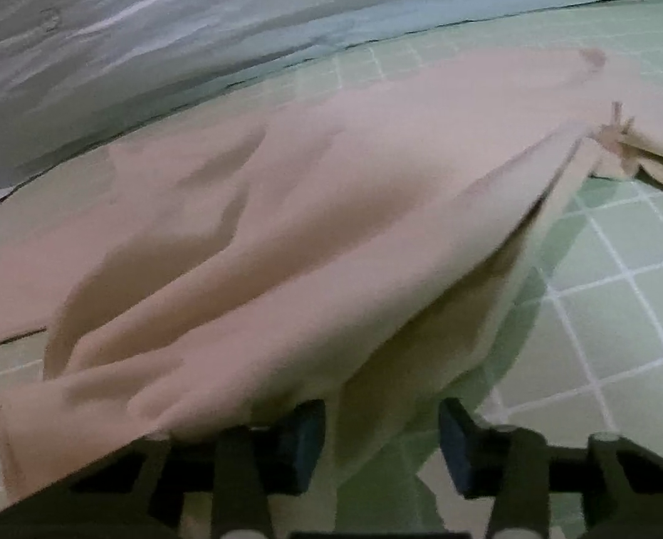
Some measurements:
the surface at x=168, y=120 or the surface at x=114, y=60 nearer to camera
surface at x=114, y=60

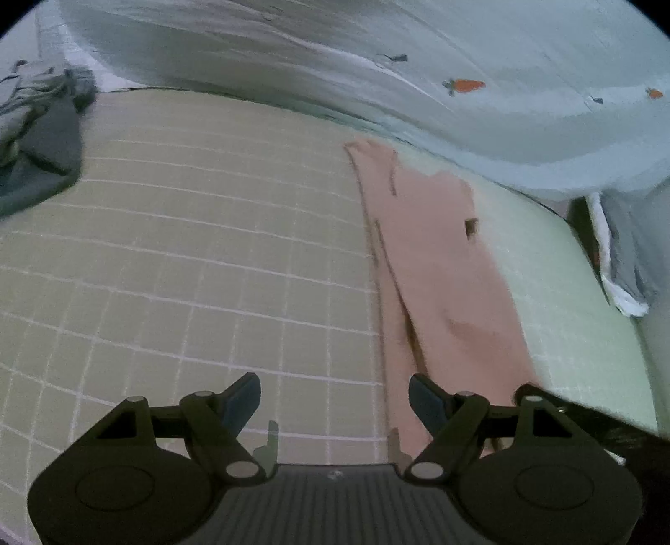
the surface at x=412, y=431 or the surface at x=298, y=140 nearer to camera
surface at x=412, y=431

